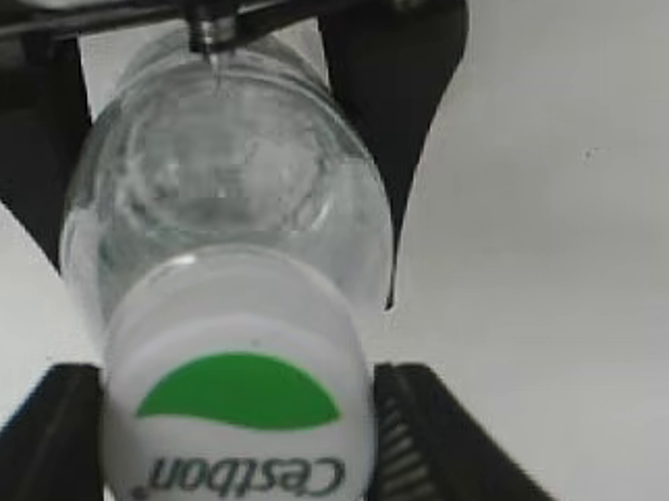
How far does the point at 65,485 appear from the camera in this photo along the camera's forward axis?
95mm

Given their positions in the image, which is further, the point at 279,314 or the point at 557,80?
the point at 557,80

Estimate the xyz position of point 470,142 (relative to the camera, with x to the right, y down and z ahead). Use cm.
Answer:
(3.8, -3.1, 29.3)

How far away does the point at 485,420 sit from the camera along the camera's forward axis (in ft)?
1.033

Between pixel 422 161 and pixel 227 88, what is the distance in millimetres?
131

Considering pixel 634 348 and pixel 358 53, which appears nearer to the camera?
pixel 358 53

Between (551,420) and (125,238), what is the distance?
192 millimetres

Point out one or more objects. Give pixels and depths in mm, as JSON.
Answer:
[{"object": "white cap", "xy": [235, 443], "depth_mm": 110}]

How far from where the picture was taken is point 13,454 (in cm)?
9.3

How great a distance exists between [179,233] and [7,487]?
0.074 m

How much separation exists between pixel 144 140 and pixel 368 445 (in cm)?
7.3

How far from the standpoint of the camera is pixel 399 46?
0.191 m

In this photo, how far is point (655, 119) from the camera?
297mm

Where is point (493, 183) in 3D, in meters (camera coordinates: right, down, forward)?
(0.045, -0.019, 0.297)

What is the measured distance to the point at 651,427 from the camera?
321mm

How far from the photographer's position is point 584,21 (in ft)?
0.945

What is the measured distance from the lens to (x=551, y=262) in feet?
0.999

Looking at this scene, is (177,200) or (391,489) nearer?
(391,489)
